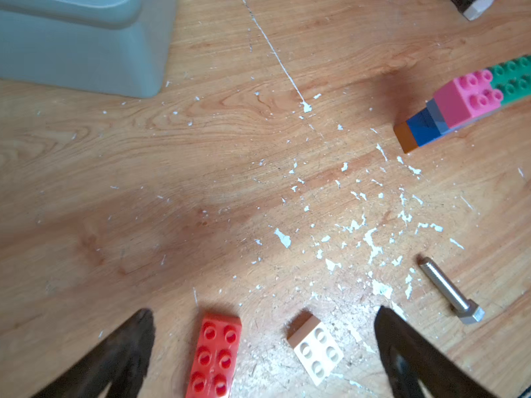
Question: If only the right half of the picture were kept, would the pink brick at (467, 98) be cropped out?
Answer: no

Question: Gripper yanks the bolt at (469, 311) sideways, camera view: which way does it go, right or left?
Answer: left

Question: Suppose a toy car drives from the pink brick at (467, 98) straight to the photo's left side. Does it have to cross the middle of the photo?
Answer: yes

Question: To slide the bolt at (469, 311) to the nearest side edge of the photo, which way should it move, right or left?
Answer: right

